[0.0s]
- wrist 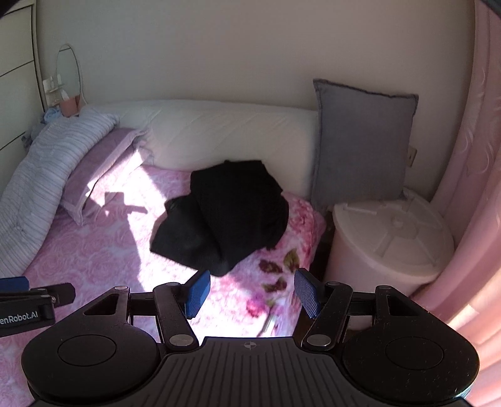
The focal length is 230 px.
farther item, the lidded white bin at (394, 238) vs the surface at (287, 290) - the lidded white bin at (394, 238)
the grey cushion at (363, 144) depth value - 64.9 centimeters
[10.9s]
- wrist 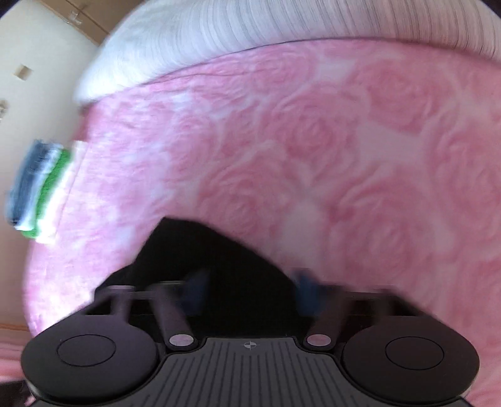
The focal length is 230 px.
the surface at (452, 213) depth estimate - 17.2 centimeters
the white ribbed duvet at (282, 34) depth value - 27.7 centimeters
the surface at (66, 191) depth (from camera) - 49.0 centimeters
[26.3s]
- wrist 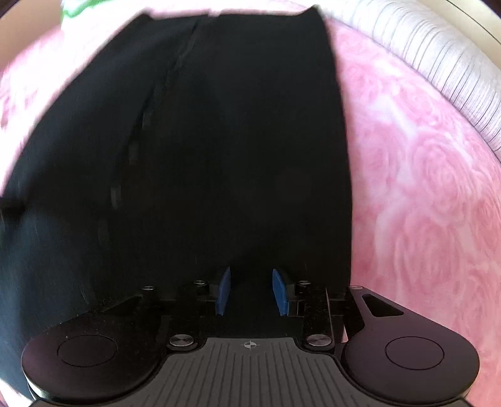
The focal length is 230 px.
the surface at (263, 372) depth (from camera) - 4.7 centimeters
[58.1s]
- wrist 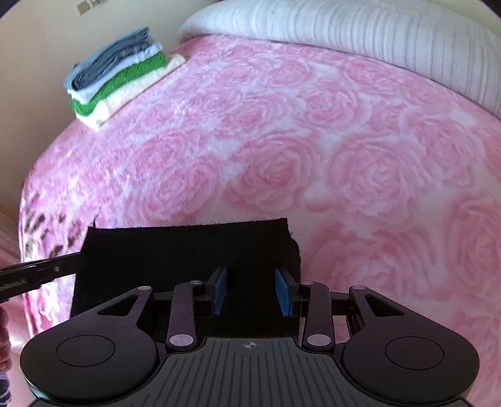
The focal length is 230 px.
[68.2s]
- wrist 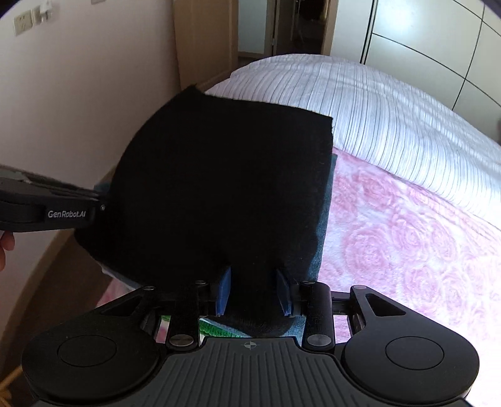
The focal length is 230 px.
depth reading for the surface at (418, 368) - 4.0 centimeters
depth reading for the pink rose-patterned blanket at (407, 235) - 41.6 centimeters
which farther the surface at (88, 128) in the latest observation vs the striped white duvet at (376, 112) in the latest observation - the surface at (88, 128) in the latest observation
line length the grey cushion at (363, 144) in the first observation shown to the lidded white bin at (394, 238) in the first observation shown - 31.1 centimeters
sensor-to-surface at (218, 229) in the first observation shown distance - 60.5 centimeters
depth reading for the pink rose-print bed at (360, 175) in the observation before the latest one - 24.0 centimeters
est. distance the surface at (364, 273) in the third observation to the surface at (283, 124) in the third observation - 11.0 centimeters
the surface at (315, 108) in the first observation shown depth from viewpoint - 80.2 centimeters
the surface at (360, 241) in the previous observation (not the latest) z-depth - 20.6 centimeters
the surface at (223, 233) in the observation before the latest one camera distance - 17.2 centimeters
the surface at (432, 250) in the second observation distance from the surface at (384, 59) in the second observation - 26.2 centimeters
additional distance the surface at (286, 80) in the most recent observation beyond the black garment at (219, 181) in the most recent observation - 32.6 centimeters
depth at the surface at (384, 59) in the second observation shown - 23.6 centimeters
